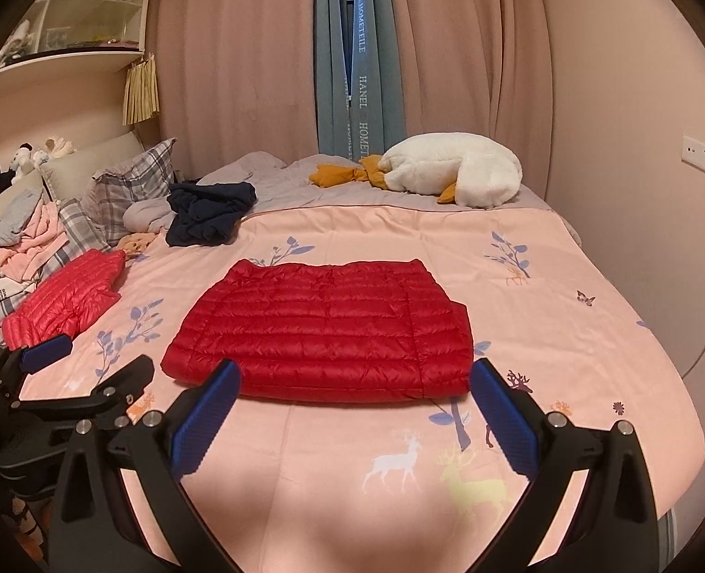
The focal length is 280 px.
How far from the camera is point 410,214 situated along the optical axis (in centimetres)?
75.9

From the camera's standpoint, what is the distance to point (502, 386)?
0.292 feet

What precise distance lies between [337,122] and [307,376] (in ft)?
4.406

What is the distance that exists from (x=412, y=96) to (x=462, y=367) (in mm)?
1350

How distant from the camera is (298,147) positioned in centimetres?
138.7

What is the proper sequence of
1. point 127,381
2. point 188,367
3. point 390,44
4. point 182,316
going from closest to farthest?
point 127,381 < point 188,367 < point 182,316 < point 390,44

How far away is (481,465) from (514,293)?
0.371 metres

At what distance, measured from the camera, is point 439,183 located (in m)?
0.831

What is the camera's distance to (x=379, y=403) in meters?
0.344

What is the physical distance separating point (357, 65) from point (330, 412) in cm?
147.1

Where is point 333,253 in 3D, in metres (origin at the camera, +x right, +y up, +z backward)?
(-0.048, 0.083, -0.697)

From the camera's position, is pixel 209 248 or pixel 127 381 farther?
pixel 209 248

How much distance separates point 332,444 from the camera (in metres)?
0.296

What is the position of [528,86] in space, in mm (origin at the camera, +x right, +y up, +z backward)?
(937, 1057, -990)

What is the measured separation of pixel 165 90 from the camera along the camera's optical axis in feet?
3.639

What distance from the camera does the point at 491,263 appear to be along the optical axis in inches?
23.86

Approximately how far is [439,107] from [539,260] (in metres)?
1.015

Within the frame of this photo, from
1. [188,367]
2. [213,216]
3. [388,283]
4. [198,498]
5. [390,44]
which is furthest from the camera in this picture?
[390,44]

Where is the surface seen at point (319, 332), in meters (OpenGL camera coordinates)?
(-0.042, -0.059, -0.355)

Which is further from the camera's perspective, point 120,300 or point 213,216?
point 213,216

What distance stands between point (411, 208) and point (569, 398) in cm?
62.8

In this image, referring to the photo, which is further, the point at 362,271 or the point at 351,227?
the point at 351,227

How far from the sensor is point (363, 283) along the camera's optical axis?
0.447 meters
